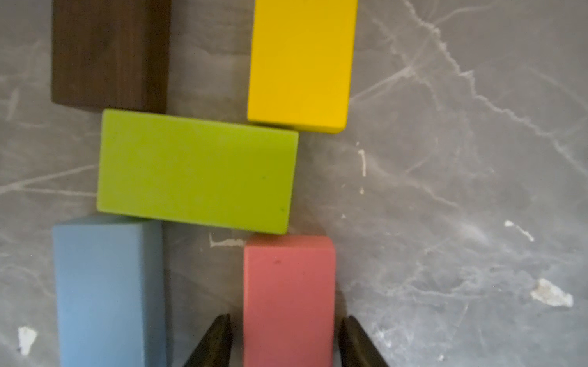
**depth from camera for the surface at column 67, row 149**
8.9 centimeters

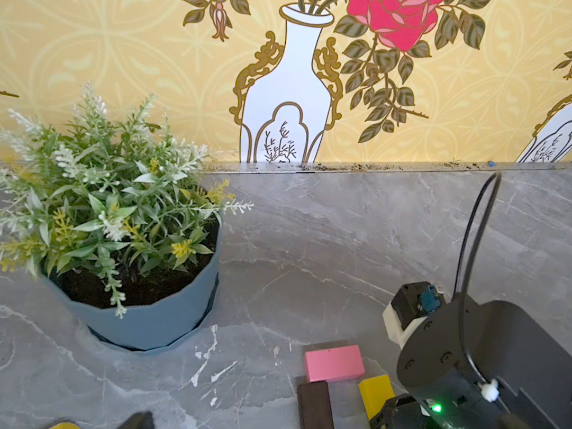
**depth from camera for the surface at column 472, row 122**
59.2 centimeters

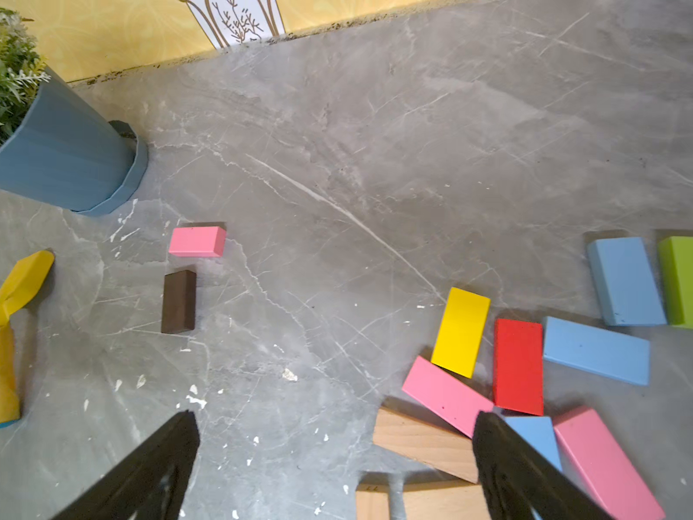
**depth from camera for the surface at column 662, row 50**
29.7 centimeters

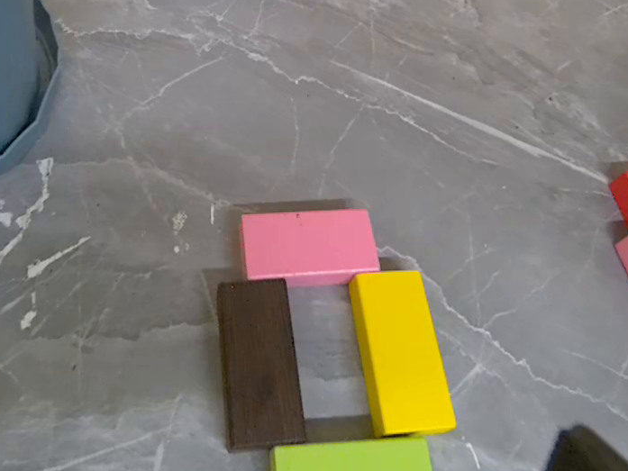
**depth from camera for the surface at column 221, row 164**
29.7 centimeters

